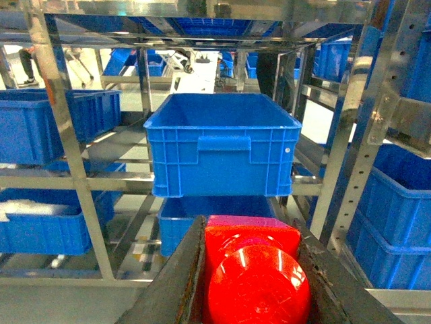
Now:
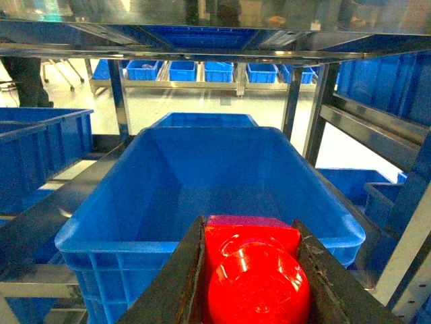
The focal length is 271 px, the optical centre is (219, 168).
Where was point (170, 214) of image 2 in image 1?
hidden
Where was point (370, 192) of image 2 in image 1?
hidden
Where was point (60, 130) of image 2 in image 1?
[102, 102]
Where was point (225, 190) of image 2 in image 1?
hidden
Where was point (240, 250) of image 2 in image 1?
on the gripper
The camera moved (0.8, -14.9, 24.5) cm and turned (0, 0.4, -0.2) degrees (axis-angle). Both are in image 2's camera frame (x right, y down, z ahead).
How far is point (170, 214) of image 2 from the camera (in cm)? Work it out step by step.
Same point in image 1: hidden, so can't triangulate
Depth by eye ≈ 61.0 cm
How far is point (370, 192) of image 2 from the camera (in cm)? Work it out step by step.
Same point in image 1: hidden, so can't triangulate
Depth by eye ≈ 79.4 cm
